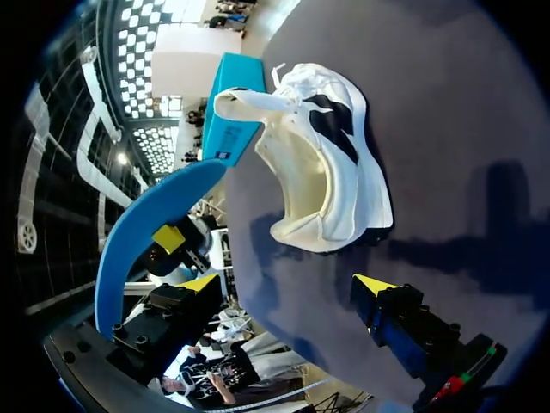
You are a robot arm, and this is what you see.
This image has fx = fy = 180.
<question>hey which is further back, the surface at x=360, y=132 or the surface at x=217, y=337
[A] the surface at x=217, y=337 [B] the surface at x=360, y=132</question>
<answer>A</answer>
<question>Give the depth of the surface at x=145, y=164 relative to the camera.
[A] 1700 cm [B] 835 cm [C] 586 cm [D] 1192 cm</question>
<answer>C</answer>
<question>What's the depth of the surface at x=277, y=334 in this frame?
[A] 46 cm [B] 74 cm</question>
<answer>A</answer>
